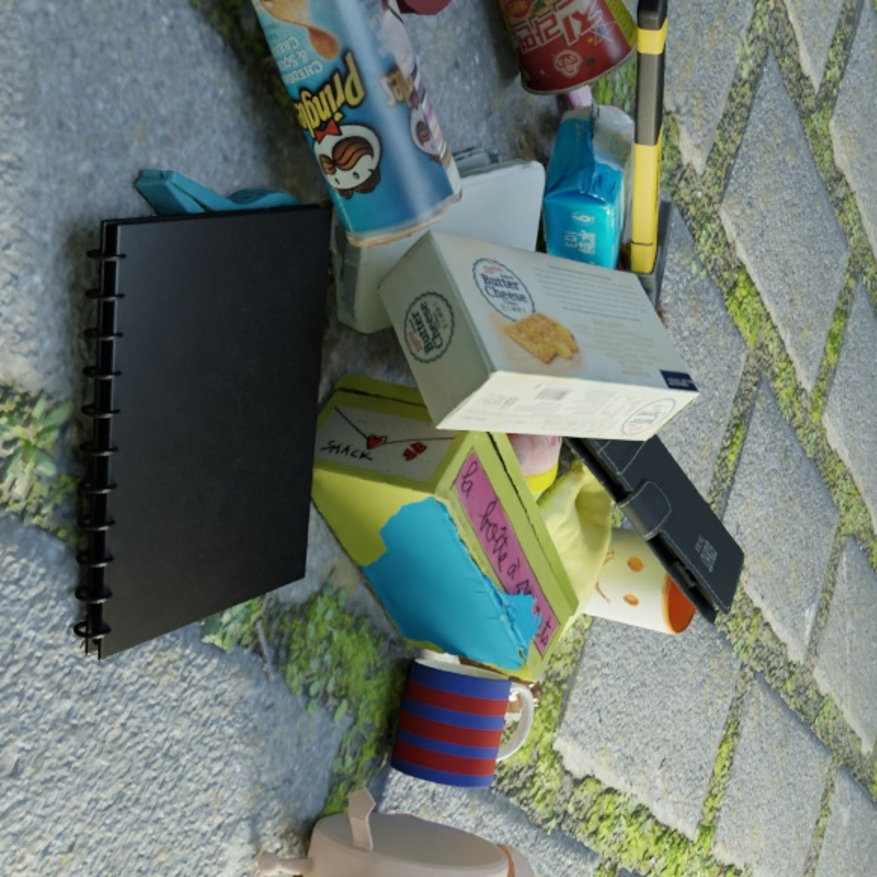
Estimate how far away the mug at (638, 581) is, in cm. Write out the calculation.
Endpoints: (600, 571), (697, 612)
Actual size ≈ 9.2 cm
Size in pixels = √((697 - 600)² + (612 - 571)²) = 105 px
Focal length ≈ 1390 px
Depth = focal length · actual size / size in pixels = 1390 · 9.2 / 105 = 121.8 cm
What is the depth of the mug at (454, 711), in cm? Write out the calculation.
Endpoints: (400, 704), (527, 737)
Actual size ≈ 9.6 cm
Size in pixels = √((527 - 400)² + (737 - 704)²) = 131 px
Depth = focal length · actual size / size in pixels = 1390 · 9.6 / 131 = 101.9 cm
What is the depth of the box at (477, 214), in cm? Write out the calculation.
Endpoints: (335, 290), (545, 176)
Actual size ≈ 16.4 cm
Size in pixels = √((545 - 335)² + (290 - 176)²) = 239 px
Depth = focal length · actual size / size in pixels = 1390 · 16.4 / 239 = 95.4 cm
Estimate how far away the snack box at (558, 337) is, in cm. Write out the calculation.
Endpoints: (395, 332), (678, 349)
Actual size ≈ 17.7 cm
Size in pixels = √((678 - 395)² + (349 - 332)²) = 284 px
Depth = focal length · actual size / size in pixels = 1390 · 17.7 / 284 = 86.6 cm
